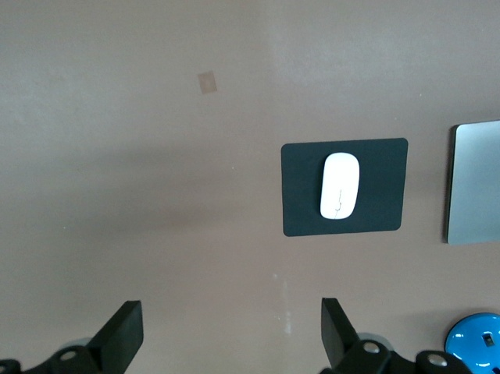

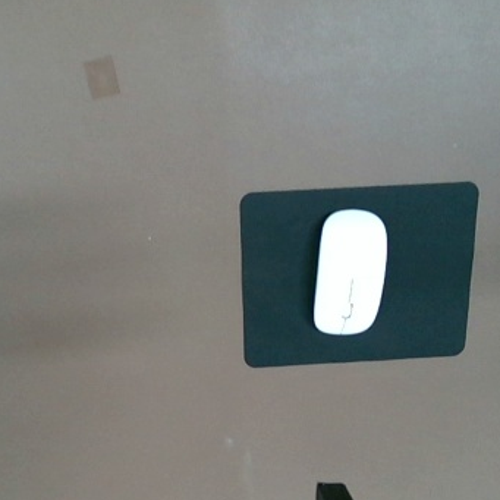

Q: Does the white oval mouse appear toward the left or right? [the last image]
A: right
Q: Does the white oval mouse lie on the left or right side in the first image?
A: right
